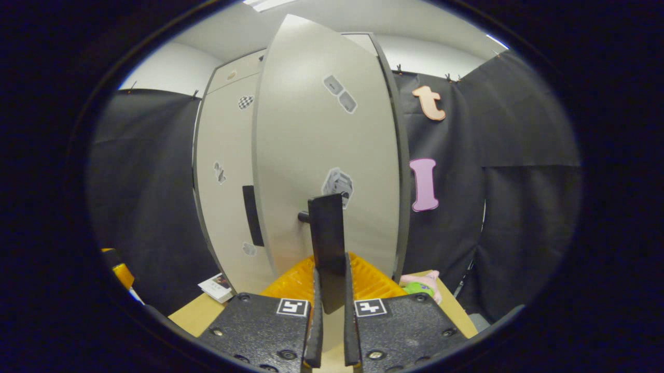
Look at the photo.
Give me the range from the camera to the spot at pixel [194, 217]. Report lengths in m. roughly 0.743m
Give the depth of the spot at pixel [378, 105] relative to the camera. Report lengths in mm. roughly 242mm
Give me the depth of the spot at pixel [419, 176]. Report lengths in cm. roughly 81.3cm
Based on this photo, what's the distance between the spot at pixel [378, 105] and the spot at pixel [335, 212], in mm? roughly 229mm
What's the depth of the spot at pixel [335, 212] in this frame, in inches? roughly 5.0in
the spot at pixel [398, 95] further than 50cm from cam no
